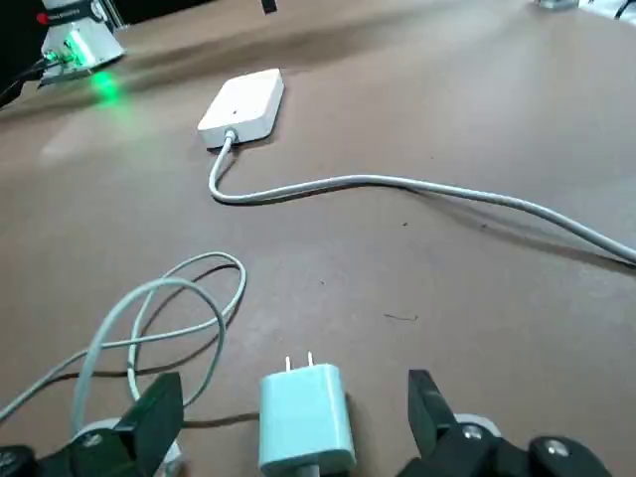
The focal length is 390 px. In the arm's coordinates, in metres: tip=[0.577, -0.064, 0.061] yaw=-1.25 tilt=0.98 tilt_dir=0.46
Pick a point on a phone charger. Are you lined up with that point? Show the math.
Phone charger: at (307, 420)
Spot straight below the gripper: (316, 411)
Gap right in the image ≈ -0.003 m
Gap up in the image ≈ -0.004 m
Image right, in the arm's axes = (cos(yaw), sin(yaw)) = (cos(-1.25), sin(-1.25)) = (0.315, -0.949)
Image up, in the arm's axes = (-sin(yaw), cos(yaw)) = (0.949, 0.315)
Move = gap right * image right + gap up * image up = -0.003 * (0.315, -0.949) + (-0.004) * (0.949, 0.315) = (-0.005, 0.002) m
Target = tip + move = (0.577, -0.064) + (-0.005, 0.002) = (0.572, -0.062) m
Distance to move = sqrt((-0.005)^2 + 0.002^2) = 0.005 m
Lined up (within 0.02 m)? 0.005 < 0.02, so yes
